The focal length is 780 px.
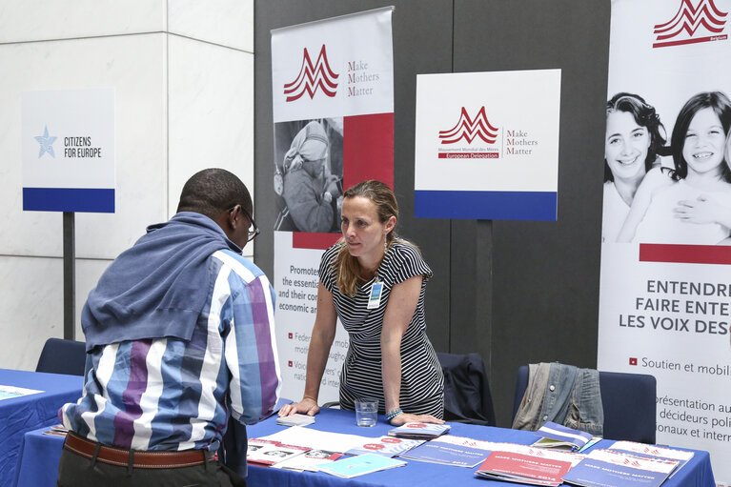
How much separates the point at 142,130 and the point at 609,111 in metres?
2.90

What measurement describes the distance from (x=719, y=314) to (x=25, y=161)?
3.91 m

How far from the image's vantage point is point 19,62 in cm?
539

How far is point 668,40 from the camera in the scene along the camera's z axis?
3637 mm

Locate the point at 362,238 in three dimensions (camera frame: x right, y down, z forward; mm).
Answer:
(-10, -16, 2656)

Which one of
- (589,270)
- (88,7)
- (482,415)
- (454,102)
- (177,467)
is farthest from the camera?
(88,7)

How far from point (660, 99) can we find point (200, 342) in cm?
278

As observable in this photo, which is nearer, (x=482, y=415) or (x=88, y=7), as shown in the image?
(x=482, y=415)

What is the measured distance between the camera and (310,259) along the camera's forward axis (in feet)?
16.0

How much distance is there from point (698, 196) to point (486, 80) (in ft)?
3.64

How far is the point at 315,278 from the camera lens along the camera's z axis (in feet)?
15.9

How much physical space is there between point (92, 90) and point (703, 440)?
369cm

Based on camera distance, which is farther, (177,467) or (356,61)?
(356,61)

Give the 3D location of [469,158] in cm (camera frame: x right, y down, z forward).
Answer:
(48, -39, 359)

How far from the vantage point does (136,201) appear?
5.08 metres

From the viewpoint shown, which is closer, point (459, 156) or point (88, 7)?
point (459, 156)

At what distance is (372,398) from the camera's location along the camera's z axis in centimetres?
276

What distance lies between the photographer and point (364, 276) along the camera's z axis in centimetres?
272

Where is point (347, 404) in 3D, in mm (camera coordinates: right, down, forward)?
(-67, 593, 2865)

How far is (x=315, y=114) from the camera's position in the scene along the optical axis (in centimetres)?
480

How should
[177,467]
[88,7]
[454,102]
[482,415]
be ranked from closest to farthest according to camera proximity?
[177,467] < [482,415] < [454,102] < [88,7]

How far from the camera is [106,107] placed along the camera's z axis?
175 inches

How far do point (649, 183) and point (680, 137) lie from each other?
0.82ft
